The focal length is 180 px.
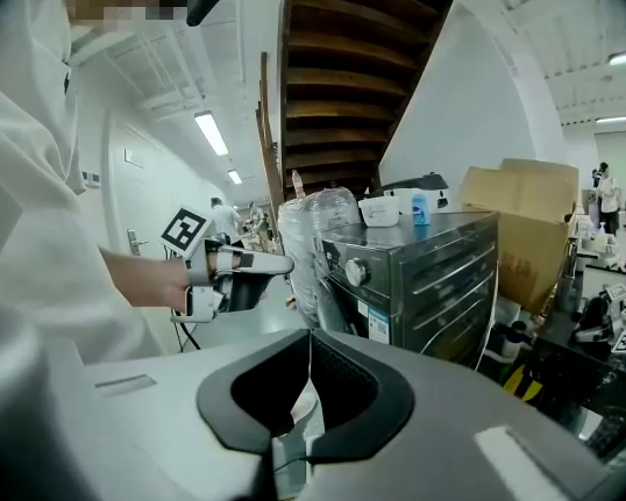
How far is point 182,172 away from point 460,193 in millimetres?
3244

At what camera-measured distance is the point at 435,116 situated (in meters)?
1.165

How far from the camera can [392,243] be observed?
0.346 meters

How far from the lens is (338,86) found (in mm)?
1114

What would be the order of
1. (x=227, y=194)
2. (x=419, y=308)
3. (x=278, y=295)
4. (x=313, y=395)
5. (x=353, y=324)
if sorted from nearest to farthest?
(x=419, y=308)
(x=353, y=324)
(x=313, y=395)
(x=278, y=295)
(x=227, y=194)

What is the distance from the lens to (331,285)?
62.2cm

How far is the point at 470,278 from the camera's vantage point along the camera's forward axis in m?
0.394

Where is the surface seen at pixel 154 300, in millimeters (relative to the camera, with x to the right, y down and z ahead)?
(-238, 76, 206)

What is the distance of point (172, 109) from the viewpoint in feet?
4.136

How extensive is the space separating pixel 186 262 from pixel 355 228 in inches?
25.01

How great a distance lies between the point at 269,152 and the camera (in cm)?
186.2

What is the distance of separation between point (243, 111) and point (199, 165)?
1.533 metres

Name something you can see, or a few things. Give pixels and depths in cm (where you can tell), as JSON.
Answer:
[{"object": "cardboard box", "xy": [528, 215]}, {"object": "dial", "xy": [356, 271], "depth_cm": 39.5}]

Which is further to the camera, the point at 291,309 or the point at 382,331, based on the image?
the point at 291,309

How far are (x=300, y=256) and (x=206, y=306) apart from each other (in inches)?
41.57

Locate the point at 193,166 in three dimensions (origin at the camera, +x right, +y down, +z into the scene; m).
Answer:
(-2.126, -1.483, 2.598)

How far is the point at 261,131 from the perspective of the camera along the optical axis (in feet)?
5.826

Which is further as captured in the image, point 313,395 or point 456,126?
point 456,126
